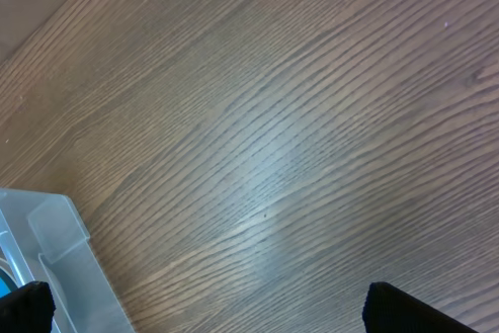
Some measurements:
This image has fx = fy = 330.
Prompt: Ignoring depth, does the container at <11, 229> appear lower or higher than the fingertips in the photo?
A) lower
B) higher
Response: B) higher

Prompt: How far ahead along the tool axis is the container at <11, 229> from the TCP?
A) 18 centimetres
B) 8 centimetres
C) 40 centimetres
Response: A) 18 centimetres

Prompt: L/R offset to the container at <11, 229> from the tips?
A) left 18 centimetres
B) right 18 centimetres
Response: A) left 18 centimetres

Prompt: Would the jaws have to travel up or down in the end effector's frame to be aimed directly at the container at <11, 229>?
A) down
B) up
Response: A) down

